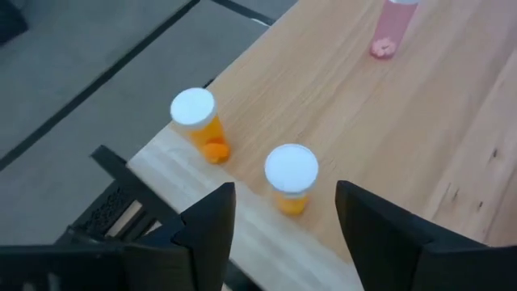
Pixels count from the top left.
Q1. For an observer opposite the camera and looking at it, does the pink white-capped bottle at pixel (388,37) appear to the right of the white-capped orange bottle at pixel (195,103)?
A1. No

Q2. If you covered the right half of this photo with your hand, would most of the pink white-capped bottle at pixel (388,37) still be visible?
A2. No

